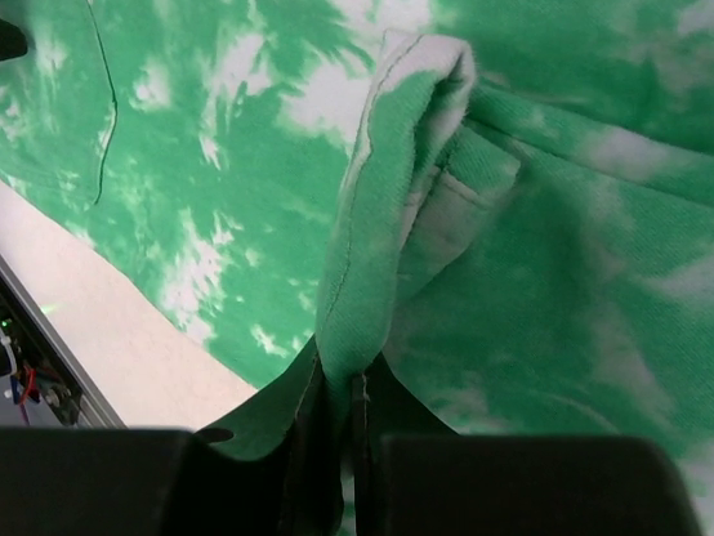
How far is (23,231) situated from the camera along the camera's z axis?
41.2cm

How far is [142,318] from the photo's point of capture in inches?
13.05

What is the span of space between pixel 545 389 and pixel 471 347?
0.023 m

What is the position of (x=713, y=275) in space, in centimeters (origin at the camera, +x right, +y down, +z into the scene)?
(7.6, 0.2, 10.6)

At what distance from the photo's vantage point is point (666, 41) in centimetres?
10.7

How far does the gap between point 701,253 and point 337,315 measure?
0.261ft

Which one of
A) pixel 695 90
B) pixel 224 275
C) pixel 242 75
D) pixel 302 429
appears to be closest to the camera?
pixel 302 429

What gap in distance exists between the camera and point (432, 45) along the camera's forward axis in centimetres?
10.7

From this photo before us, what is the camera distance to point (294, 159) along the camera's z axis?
20.0 centimetres

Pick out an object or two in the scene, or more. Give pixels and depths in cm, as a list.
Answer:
- doubled hem (392, 152): 10.6 cm

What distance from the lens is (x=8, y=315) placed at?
0.473m

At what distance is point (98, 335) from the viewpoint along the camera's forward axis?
0.385 metres

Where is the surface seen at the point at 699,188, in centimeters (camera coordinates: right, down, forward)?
(7.3, -1.7, 10.6)

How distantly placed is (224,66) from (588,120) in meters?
0.144

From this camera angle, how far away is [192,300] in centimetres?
26.1

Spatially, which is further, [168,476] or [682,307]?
[682,307]

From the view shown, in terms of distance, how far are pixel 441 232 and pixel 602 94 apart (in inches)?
1.96

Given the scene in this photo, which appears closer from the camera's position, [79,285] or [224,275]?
[224,275]
